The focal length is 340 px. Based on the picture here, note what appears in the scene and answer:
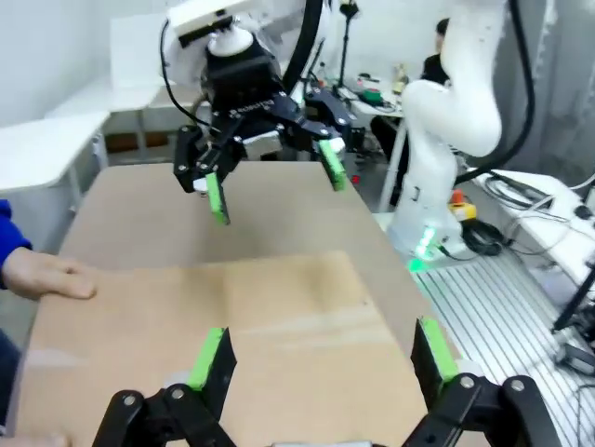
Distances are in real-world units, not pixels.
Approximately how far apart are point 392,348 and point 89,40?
262.4 centimetres

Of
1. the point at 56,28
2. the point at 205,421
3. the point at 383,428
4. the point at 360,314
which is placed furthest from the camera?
the point at 56,28

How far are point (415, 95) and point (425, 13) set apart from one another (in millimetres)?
2514

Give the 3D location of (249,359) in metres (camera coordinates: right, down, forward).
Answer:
(-0.040, 0.110, 0.268)

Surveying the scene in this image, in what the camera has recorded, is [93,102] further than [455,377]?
Yes

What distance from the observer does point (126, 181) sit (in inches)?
26.77

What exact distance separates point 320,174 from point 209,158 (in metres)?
0.54

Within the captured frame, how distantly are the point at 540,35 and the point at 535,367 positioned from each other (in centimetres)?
269.6

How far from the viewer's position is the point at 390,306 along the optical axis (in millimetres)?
471

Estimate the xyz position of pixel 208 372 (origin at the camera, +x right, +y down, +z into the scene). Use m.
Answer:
(-0.032, 0.052, 0.112)

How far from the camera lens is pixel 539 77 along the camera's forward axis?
206.0cm

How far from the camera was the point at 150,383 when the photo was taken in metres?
0.23

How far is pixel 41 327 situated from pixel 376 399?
1.025ft

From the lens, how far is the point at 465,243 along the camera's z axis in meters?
0.83

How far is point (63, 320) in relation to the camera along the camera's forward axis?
0.26 m

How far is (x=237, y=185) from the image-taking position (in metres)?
0.70

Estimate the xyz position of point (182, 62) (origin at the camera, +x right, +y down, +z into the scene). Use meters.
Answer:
(-0.113, -0.163, 0.292)

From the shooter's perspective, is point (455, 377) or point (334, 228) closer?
point (455, 377)

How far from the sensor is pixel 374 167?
276.0 centimetres

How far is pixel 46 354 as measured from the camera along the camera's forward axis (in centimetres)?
22.8

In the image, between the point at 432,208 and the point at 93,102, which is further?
the point at 93,102

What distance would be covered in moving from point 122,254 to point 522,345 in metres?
0.80

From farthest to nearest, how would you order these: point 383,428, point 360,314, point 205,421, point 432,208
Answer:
point 432,208, point 360,314, point 383,428, point 205,421
